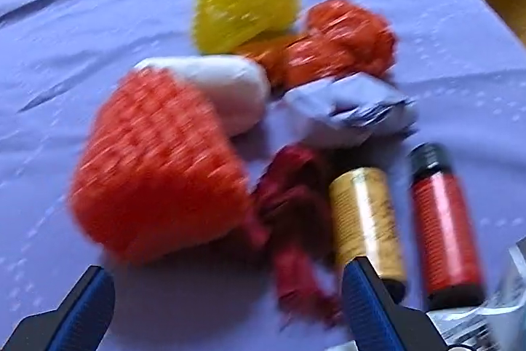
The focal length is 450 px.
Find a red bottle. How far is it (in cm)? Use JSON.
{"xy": [443, 228], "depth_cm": 14.8}
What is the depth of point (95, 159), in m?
0.142
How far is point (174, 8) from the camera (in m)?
0.314
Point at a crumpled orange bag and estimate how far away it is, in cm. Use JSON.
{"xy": [337, 46], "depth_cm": 20.3}
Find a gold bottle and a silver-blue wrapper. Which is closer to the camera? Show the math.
Gold bottle: at (367, 221), depth ≈ 15.3 cm
Silver-blue wrapper: at (505, 319), depth ≈ 11.4 cm
Compare the depths: 11.4 < 15.3
Closer to the camera: silver-blue wrapper
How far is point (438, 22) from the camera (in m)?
0.270
